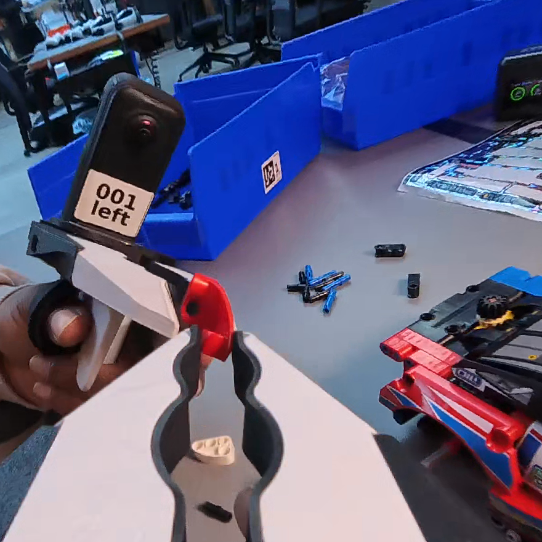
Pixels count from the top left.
Estimate depth: the surface at (285, 31). (in centimeters)
361.4

Tell me the distance from the camera to the surface at (121, 355). (in centimeters)
25.0

Is it more than 100 cm from the camera to the surface at (513, 9)? Answer yes or no.
no

I want to know how far the surface at (198, 249) is from the camera. (in centimeters)
46.8

How far does the camera sit from the surface at (513, 454)? (in centimeters)
18.6

Is it more than 10 cm from the camera to the surface at (148, 465)? Answer yes or no.
no

how far is it the surface at (198, 249) to the surface at (380, 513)
(in centimeters)
40.8

